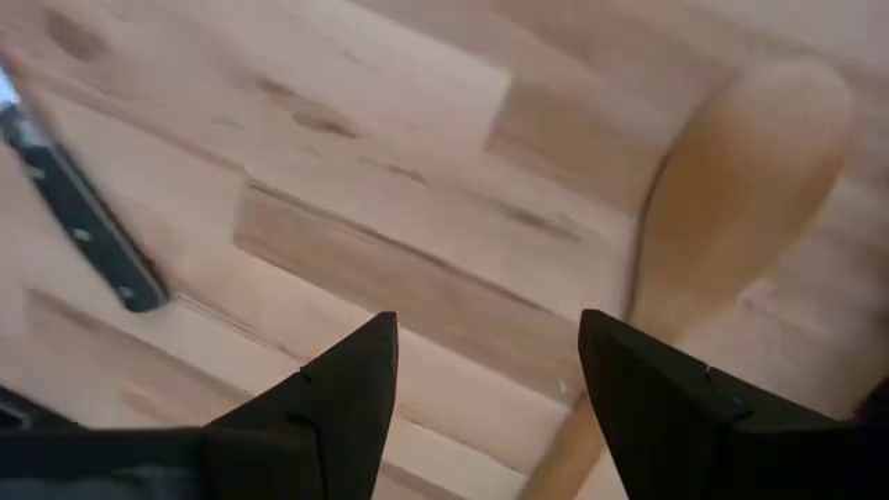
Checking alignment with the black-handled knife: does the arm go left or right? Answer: left
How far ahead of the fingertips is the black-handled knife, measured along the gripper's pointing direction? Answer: 132 mm
